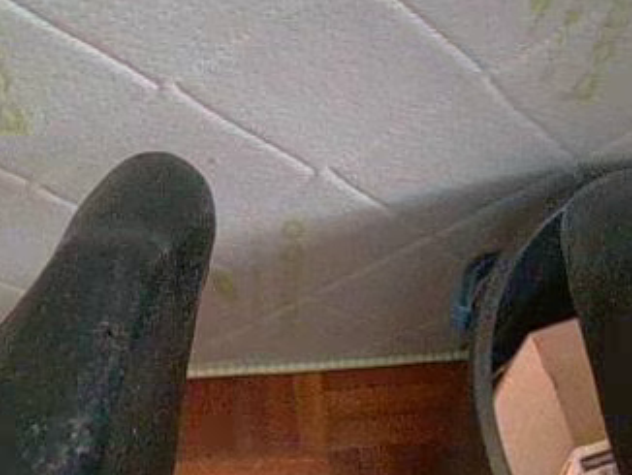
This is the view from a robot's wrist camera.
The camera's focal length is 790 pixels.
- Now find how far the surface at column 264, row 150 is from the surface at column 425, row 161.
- 8.6 cm or so.
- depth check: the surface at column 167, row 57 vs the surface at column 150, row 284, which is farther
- The farther one is the surface at column 167, row 57.
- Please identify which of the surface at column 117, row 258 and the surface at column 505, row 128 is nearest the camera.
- The surface at column 117, row 258 is closer to the camera.
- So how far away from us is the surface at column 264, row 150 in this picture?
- Around 39.1 cm.
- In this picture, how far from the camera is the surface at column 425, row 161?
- Around 41.4 cm.
